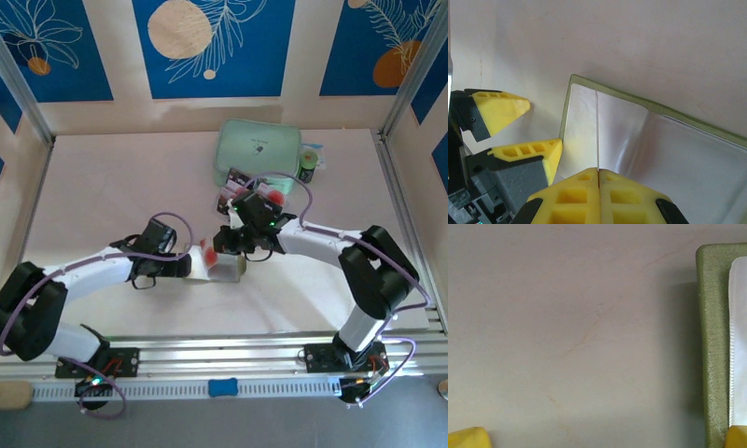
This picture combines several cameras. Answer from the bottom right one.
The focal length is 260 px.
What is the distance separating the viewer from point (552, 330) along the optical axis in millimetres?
102

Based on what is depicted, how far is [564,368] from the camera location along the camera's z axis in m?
0.103

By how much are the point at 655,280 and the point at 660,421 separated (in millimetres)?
60

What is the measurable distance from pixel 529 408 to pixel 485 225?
71 mm

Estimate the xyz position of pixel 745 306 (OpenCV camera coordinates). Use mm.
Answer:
(59, -12, 101)

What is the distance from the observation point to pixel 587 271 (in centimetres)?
10.3

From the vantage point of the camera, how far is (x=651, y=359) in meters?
0.107

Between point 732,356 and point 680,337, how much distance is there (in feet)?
0.070

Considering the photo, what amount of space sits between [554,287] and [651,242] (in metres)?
0.043

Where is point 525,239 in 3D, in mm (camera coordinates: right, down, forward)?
(-27, -37, 99)

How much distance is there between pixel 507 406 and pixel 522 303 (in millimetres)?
40

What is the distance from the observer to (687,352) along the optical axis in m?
0.109

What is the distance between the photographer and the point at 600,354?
4.11 inches

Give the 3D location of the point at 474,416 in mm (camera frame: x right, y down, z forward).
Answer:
(-47, 31, 99)

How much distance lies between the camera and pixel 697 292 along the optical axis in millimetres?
109

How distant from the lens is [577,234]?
0.102 metres

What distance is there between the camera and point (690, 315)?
109mm
